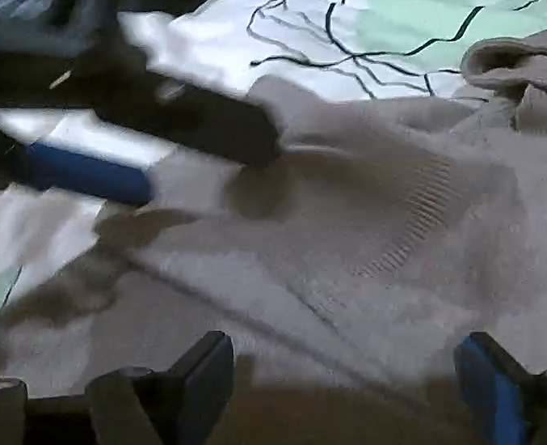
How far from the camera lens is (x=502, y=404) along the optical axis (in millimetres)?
100

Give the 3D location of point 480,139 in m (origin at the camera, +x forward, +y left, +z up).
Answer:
(0.257, -0.092, 0.037)

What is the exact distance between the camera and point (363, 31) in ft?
1.352

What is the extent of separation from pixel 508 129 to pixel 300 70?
6.01 inches

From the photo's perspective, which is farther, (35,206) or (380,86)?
(380,86)

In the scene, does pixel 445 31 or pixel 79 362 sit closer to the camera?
pixel 79 362

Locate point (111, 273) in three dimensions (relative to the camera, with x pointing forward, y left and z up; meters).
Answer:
(0.228, 0.063, -0.020)

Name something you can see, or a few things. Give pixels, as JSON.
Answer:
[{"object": "sleeve cuff", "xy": [428, 213]}]

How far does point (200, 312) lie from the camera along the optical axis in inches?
8.04

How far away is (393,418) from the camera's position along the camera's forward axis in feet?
0.515

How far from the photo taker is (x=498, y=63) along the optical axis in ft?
0.931

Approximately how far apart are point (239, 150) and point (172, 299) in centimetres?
8.6

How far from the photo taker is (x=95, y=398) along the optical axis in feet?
0.286

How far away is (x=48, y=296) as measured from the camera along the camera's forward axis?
22.5 cm

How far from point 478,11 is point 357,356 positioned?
0.329 m

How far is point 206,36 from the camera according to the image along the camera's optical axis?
0.445 metres

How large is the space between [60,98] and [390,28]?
336 millimetres

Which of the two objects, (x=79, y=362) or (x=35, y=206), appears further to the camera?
(x=35, y=206)
